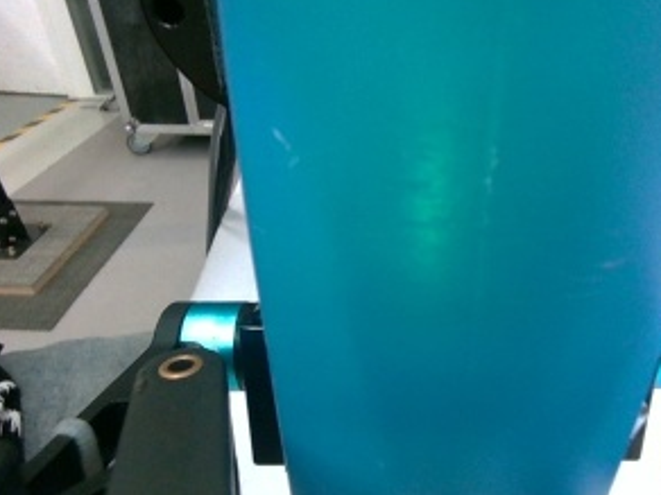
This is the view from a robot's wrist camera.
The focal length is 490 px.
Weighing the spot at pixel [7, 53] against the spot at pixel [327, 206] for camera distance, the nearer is the spot at pixel [327, 206].
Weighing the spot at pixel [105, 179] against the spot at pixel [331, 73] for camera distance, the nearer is the spot at pixel [331, 73].
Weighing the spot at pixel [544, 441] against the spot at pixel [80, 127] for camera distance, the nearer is the spot at pixel [544, 441].
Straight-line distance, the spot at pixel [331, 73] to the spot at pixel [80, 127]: 261 cm.
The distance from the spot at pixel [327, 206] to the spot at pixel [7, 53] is 300 cm.
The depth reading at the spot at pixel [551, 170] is 4 cm.
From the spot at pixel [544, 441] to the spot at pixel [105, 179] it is 207 cm.
